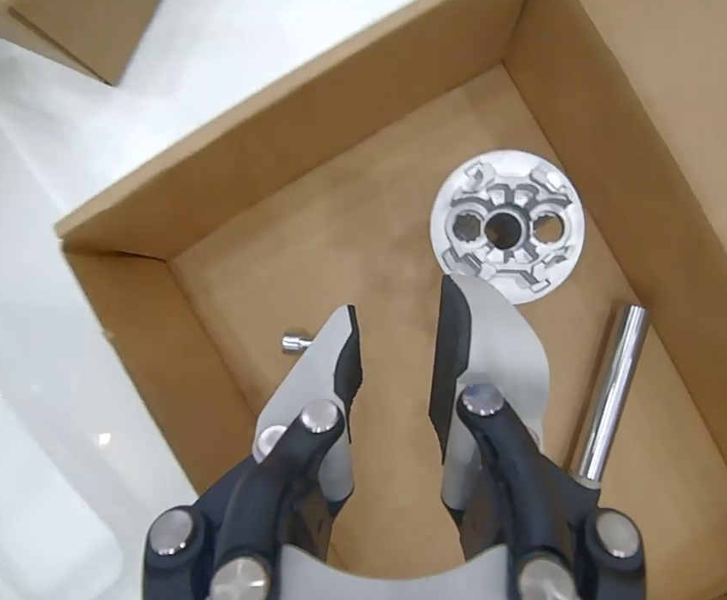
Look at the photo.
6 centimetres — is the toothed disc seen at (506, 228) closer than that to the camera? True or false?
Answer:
False.
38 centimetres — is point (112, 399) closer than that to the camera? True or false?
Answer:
True.
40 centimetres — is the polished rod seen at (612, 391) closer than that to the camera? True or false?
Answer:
True.
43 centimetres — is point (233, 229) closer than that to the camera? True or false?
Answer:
True.
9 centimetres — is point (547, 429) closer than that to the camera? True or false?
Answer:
False.
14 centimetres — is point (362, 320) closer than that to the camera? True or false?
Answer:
False.
